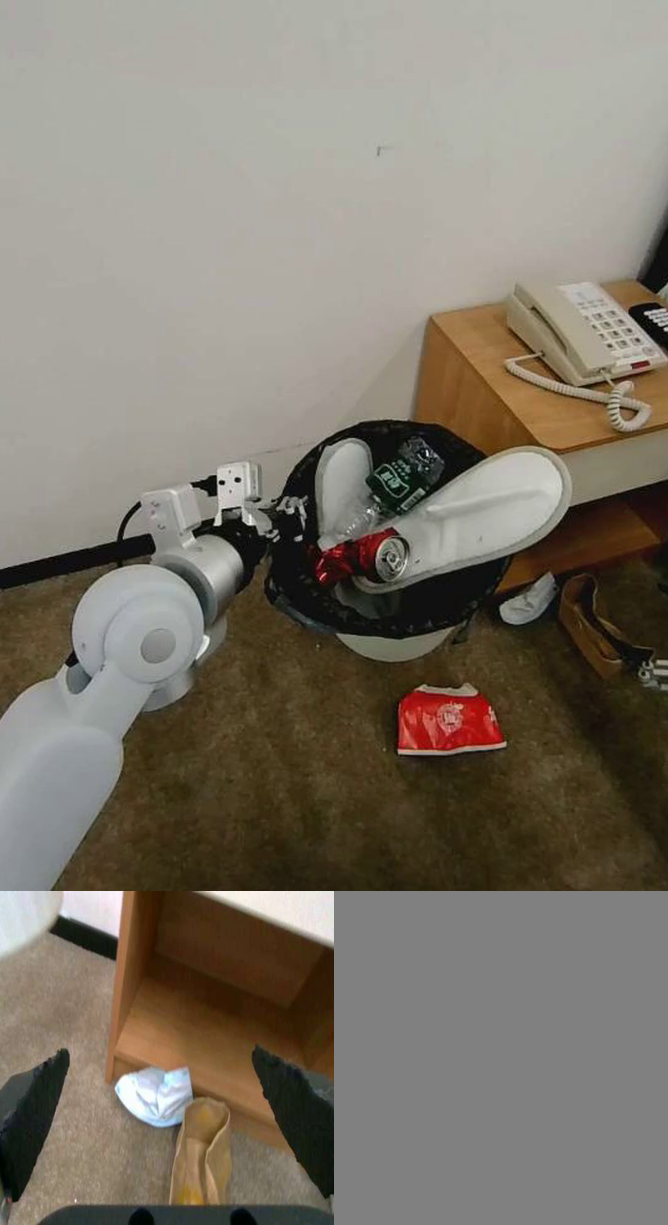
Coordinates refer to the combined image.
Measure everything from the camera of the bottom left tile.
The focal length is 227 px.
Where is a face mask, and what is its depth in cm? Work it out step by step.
Pixel: (155, 1095)
Opposite edges: (118, 1097), (192, 1097)
Apparent size = 192 − 118 = 74 px
Real size ≈ 12.9 cm
Depth = focal length × real size ÷ apparent size = 227 × 12.9 ÷ 74 = 39.6 cm
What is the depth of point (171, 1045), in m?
0.427
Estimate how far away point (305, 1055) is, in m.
0.475
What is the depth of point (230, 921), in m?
0.522
